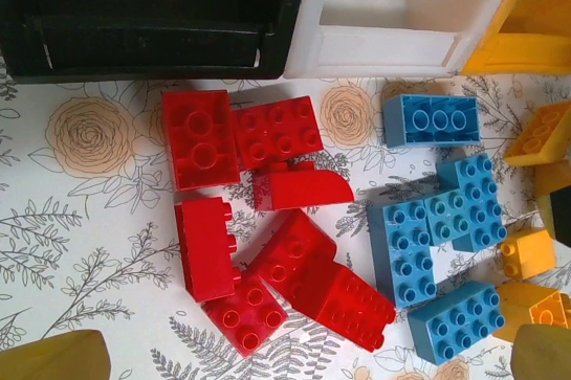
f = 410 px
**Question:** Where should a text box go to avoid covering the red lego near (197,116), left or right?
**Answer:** right

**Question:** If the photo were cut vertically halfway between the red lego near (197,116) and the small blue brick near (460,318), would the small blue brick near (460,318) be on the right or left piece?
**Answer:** right

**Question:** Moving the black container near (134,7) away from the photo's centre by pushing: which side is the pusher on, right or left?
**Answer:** right

